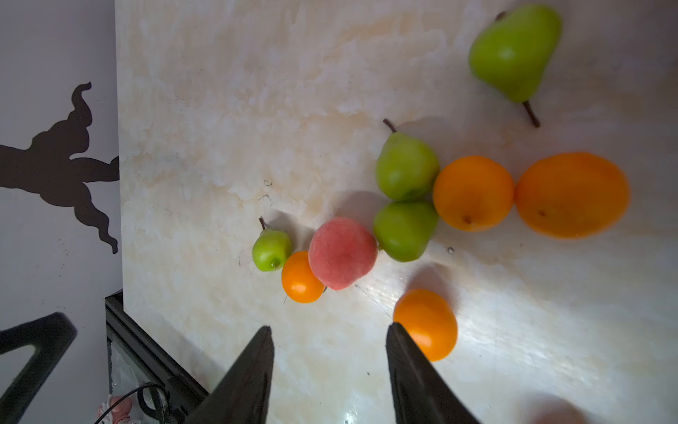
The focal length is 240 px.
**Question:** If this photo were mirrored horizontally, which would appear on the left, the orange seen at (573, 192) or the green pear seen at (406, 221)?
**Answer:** the orange

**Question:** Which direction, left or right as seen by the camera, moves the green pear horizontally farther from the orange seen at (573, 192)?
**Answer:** left

